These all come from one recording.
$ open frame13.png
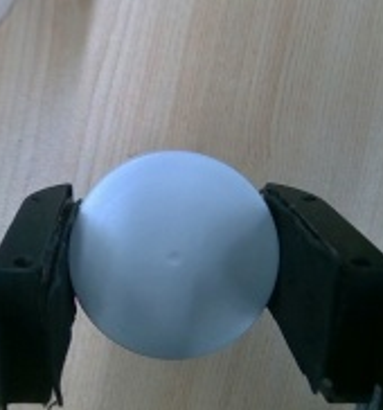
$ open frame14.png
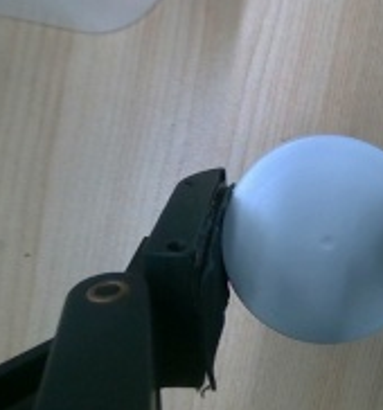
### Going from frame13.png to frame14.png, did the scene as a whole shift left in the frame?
No

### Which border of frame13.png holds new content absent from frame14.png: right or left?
Right

